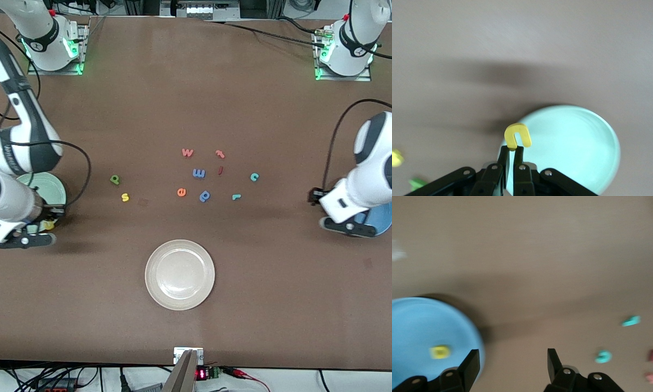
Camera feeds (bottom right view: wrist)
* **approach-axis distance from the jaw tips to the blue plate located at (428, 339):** 11.6 centimeters.
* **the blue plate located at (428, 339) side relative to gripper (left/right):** Left.
